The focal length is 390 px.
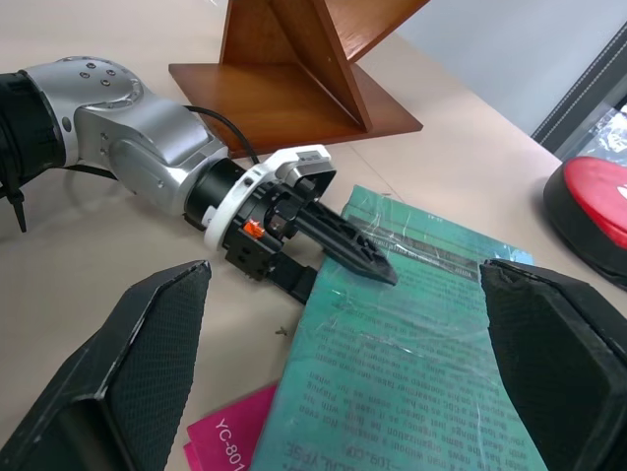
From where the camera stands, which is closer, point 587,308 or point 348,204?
point 587,308

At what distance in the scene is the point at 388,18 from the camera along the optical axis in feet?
1.277

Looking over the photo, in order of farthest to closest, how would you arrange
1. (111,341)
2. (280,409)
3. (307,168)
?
(307,168)
(280,409)
(111,341)

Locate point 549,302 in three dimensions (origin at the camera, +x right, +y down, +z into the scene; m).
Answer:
(0.044, 0.012, 0.072)

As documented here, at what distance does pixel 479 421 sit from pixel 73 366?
22.3 cm

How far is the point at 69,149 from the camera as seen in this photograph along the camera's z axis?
0.233m

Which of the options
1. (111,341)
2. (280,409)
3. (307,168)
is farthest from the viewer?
(307,168)

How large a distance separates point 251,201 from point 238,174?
0.022 metres

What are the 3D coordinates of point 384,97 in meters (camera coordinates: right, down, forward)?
(0.101, -0.196, 0.548)

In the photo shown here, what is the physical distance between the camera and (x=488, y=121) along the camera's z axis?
0.634 m

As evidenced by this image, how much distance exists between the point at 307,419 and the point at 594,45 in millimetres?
1047

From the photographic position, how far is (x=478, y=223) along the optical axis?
1.369 feet

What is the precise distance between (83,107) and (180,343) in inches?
8.10

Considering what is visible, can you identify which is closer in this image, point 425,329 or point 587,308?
point 587,308

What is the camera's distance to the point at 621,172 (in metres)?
0.497

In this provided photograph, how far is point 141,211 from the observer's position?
0.971ft

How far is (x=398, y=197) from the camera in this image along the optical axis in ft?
1.323

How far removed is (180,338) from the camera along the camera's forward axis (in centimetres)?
8.3

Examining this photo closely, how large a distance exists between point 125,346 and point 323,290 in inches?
7.83

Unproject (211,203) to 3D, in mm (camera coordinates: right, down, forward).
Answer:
(-67, -21, 254)

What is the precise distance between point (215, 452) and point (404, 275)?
0.166 meters

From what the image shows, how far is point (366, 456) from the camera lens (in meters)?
0.193

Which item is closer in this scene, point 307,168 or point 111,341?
point 111,341
